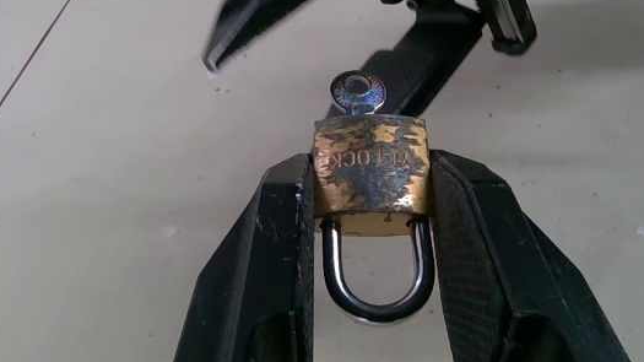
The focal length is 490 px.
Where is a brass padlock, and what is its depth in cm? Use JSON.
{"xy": [372, 190], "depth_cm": 9.1}
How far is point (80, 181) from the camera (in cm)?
20.0
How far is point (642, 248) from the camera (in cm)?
17.9
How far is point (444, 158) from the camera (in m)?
0.092
